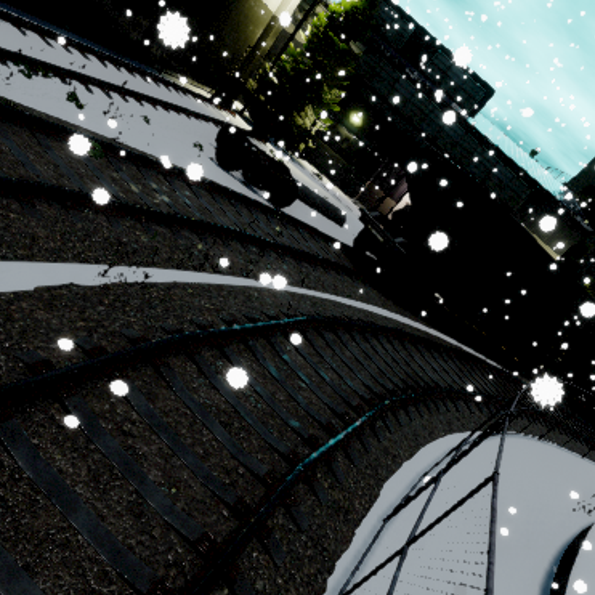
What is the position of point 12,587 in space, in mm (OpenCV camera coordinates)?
(-1734, 1767, 2941)

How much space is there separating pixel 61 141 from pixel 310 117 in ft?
74.6

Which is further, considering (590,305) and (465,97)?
(465,97)

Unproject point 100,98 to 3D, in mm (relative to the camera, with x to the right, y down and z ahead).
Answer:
(-4851, -4810, 13027)

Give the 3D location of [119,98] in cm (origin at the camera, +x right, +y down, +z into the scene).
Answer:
(-475, -521, 1413)

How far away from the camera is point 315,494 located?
225 inches

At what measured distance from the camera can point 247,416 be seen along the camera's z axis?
240 inches

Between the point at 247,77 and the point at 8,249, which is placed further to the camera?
the point at 247,77

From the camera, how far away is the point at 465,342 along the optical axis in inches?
816

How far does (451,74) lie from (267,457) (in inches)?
1346

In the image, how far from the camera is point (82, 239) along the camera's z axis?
22.9ft

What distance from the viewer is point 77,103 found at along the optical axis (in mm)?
11346

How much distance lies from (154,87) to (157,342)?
15.6 metres

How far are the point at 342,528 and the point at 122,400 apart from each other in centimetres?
290

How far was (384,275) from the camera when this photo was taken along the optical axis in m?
19.8

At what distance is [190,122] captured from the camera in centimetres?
1805

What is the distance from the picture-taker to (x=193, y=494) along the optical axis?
4.51 meters

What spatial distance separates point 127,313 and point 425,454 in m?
5.90

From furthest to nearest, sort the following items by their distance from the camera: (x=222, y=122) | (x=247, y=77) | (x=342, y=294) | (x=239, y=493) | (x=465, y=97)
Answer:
(x=465, y=97) → (x=247, y=77) → (x=222, y=122) → (x=342, y=294) → (x=239, y=493)

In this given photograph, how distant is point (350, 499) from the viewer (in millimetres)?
6272

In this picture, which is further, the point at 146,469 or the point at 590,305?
the point at 590,305

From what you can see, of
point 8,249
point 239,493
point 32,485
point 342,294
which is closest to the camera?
point 32,485

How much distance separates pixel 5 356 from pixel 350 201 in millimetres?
30074
